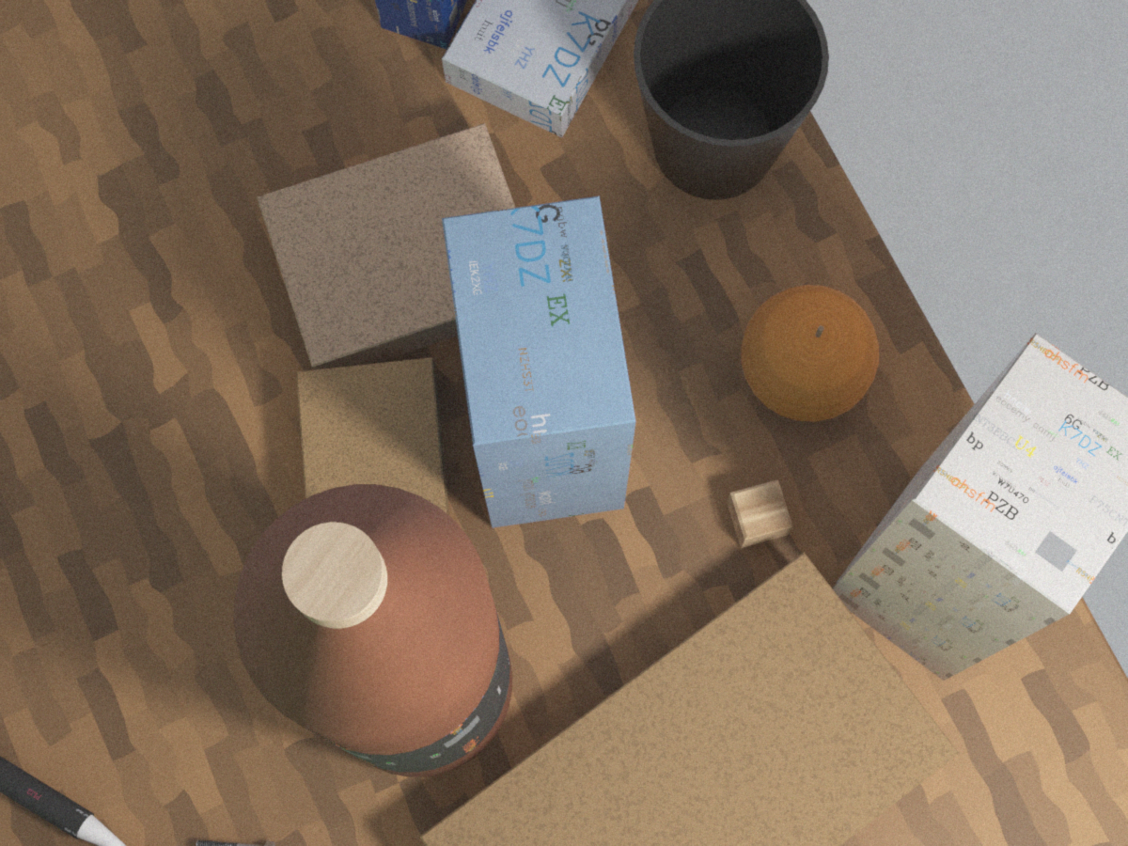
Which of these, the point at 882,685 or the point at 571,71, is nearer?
the point at 882,685

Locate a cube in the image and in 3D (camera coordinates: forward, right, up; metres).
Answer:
[759,513], at (0.833, 0.091, -0.042)

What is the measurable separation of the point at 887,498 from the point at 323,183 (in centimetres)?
31.2

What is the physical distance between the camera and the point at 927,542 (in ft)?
2.187

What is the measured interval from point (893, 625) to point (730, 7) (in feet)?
0.976

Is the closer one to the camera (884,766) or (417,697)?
(417,697)

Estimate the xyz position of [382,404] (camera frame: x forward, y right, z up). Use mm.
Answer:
(844, -86, 9)

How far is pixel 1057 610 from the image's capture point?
63.0 centimetres

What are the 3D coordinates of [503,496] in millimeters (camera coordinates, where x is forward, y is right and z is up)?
(791, -27, -33)

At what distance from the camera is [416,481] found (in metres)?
0.835

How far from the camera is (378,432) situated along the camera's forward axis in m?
0.841

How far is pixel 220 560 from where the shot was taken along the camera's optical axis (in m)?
0.853

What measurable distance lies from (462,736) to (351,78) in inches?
14.38

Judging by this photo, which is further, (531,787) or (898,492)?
(898,492)

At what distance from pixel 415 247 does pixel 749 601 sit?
23.3 centimetres

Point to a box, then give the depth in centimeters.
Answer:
(541, 359), 70.0 centimeters

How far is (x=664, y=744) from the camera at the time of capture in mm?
793

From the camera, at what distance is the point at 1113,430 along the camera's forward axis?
64.0 centimetres

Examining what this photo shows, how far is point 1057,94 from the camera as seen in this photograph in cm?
162.1
